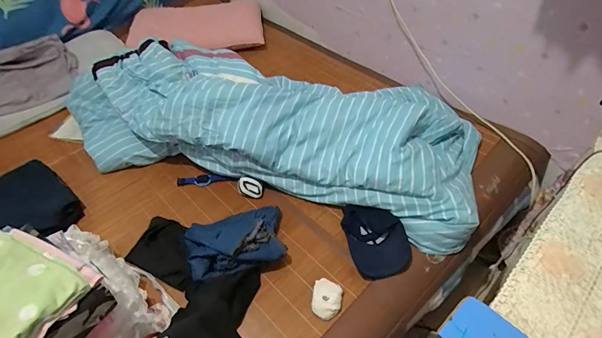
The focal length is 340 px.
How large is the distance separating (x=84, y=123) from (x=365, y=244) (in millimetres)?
1099

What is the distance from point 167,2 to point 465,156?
5.560 ft

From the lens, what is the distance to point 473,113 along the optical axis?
4.199 feet

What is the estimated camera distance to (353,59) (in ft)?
5.438

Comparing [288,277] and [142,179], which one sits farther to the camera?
[142,179]

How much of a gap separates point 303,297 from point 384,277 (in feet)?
0.746

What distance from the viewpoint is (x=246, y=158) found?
3.385 feet

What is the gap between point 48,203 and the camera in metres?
1.124

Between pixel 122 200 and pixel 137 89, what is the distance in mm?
387

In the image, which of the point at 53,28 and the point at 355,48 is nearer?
the point at 355,48

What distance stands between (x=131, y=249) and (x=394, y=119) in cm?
88.2

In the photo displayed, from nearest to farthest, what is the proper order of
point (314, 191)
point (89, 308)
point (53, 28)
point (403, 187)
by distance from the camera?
1. point (89, 308)
2. point (403, 187)
3. point (314, 191)
4. point (53, 28)

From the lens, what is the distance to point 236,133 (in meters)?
1.009

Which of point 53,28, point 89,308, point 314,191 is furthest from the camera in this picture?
point 53,28

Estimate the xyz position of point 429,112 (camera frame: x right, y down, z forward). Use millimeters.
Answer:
(395, -174, 1049)

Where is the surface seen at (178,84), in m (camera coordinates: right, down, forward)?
(-0.437, -0.301, 1.214)

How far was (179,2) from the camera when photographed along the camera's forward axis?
77.58 inches

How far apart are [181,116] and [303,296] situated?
0.640m

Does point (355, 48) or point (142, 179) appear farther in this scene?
point (355, 48)

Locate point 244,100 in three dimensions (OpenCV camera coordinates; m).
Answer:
(-0.172, -0.210, 1.047)

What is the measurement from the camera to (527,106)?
1.133 meters

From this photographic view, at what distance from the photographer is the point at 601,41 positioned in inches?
36.64

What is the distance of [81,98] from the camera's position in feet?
4.204
